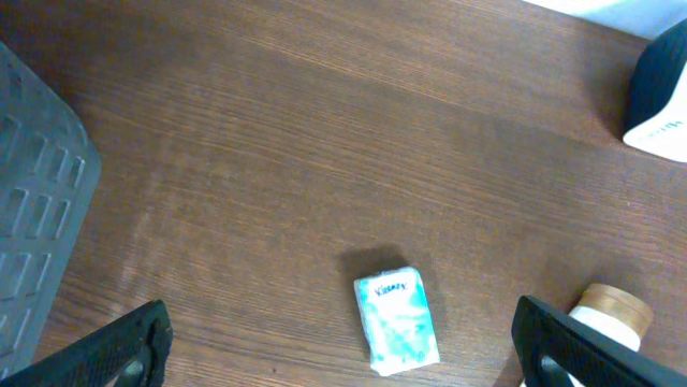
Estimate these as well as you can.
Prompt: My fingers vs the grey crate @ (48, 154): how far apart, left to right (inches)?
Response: 7.2 left

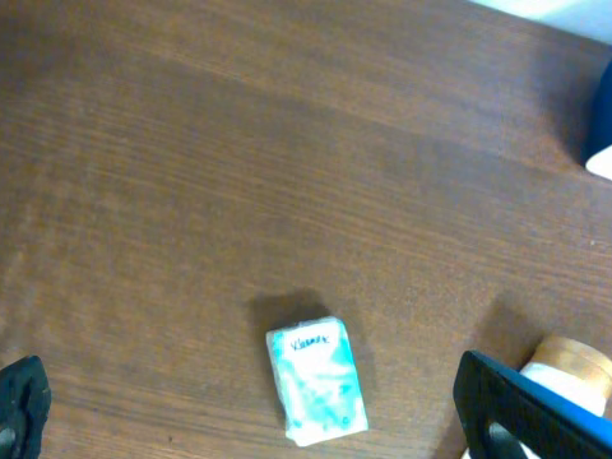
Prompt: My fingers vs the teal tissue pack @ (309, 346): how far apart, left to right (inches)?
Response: 1.4 right

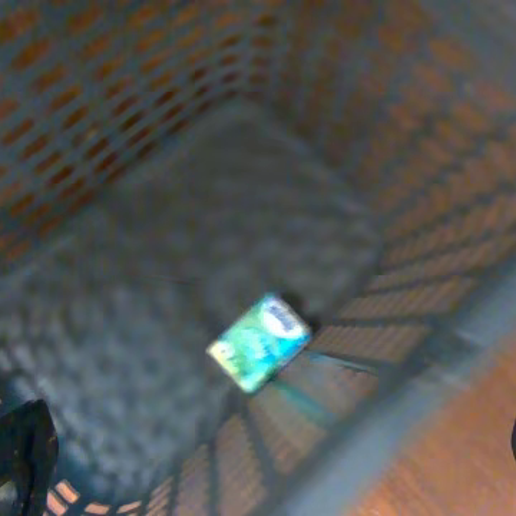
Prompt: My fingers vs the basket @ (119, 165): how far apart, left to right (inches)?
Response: 6.0 left

